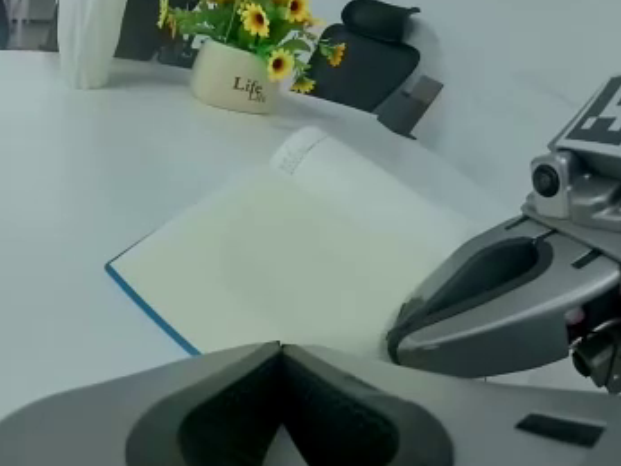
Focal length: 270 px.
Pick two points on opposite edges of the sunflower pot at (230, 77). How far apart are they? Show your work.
Actual size ≈ 11.2 cm
Edge pixels: (194, 68), (277, 92)
Size in the image = √((277 - 194)² + (92 - 68)²) = 86 px
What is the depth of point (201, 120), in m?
0.283
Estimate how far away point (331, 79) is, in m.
1.046
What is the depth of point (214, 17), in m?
0.300
